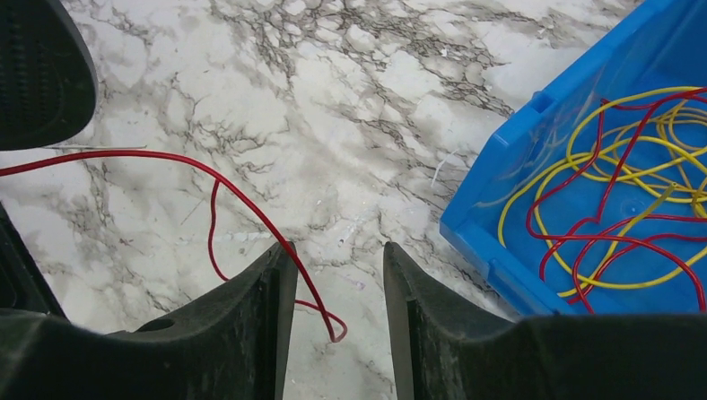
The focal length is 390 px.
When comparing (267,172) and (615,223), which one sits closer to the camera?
(615,223)

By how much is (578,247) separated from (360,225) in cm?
15.6

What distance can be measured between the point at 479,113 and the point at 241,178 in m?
0.212

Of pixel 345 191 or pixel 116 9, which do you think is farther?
pixel 116 9

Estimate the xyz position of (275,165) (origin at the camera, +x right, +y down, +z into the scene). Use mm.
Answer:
(-69, -30, 344)

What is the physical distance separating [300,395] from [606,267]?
0.226 metres

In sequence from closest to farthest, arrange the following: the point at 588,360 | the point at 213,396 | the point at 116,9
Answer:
the point at 588,360, the point at 213,396, the point at 116,9

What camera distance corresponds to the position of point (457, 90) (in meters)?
0.337

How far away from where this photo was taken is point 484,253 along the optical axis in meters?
0.228

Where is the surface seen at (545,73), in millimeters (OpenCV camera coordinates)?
(161, -106, 327)

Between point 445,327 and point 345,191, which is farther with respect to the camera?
point 345,191

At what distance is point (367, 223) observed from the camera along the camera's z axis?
0.307 metres

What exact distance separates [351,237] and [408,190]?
59 mm

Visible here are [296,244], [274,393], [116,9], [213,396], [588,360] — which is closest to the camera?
[588,360]

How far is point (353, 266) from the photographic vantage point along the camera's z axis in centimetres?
29.7

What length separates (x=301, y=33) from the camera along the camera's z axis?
398 mm

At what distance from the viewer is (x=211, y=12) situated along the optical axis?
1.434ft

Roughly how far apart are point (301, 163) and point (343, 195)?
50 mm

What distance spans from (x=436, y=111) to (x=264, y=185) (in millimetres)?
161

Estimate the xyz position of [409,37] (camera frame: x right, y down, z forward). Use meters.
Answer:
(0.053, -0.155, 0.370)

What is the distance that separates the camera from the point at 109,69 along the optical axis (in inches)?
17.14

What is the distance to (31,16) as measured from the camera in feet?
0.275

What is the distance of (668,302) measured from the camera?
244 millimetres
